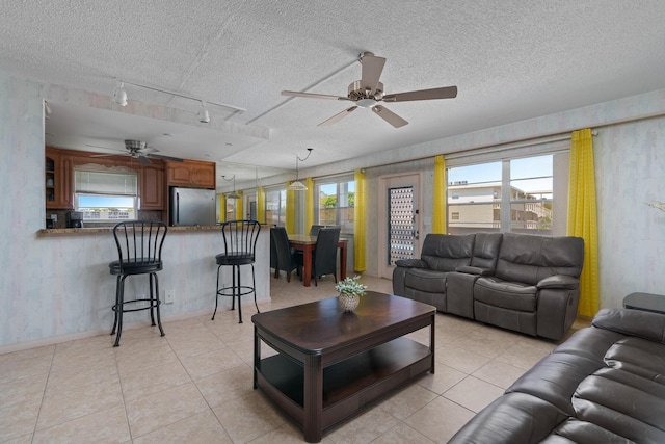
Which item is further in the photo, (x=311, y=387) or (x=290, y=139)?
(x=290, y=139)

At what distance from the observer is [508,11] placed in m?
1.91

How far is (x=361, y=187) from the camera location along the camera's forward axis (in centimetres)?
636

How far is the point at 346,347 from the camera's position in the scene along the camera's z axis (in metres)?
1.77

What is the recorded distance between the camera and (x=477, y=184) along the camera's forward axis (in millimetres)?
4648

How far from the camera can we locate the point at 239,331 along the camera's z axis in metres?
3.19

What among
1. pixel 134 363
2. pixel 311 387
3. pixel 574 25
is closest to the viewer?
pixel 311 387

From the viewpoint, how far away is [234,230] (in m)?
3.99

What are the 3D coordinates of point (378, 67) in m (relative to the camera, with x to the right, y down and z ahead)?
(0.30, -1.02, 1.97)

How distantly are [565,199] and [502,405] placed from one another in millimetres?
3520

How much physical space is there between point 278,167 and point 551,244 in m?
6.03

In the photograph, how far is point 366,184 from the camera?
638 cm

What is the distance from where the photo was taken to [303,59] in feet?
8.07

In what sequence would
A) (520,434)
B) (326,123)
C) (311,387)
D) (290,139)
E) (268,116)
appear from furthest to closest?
(290,139) > (268,116) > (326,123) > (311,387) > (520,434)

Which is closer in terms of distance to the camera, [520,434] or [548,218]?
[520,434]

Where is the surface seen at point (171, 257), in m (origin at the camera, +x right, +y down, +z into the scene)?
(-1.87, 0.41, 3.50)

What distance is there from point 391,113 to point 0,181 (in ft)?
11.5

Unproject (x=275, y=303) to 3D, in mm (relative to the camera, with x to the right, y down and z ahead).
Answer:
(-791, 1132, 4191)

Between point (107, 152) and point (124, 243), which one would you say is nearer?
point (124, 243)

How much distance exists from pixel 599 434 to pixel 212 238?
146 inches

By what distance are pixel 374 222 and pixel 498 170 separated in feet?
8.31

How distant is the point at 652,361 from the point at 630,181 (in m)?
2.53

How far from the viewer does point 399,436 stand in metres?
1.66
